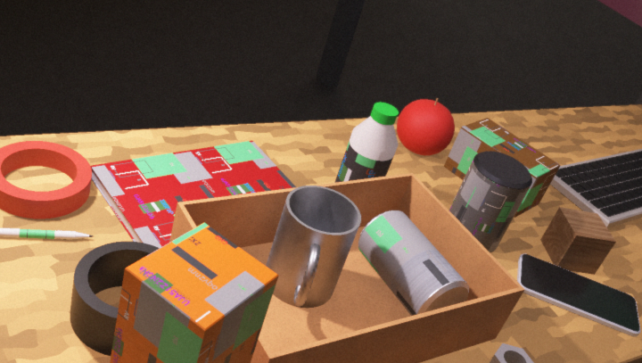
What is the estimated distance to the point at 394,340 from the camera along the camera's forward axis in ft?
2.152

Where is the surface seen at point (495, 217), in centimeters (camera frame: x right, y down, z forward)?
(20.7, 4.2, 85.4)

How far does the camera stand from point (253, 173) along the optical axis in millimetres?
874

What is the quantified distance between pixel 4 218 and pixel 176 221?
7.03 inches

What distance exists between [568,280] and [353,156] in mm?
307

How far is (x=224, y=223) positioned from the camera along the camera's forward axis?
739 millimetres

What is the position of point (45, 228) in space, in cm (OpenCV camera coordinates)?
(-27.8, 4.8, 72.2)

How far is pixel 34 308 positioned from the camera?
2.094 feet

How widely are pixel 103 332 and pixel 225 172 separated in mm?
298

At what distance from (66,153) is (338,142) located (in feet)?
1.258

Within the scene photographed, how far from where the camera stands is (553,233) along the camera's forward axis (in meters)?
0.930

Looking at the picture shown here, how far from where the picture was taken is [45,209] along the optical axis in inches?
28.60

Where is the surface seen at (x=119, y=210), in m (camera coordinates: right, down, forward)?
(-0.215, 0.031, 0.763)

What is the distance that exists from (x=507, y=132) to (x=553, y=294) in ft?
0.891

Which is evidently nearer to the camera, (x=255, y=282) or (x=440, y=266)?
(x=255, y=282)

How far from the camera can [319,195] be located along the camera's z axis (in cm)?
73.7

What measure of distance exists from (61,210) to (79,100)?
1928 mm

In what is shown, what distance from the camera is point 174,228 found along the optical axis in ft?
2.320

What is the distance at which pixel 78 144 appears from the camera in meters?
0.850
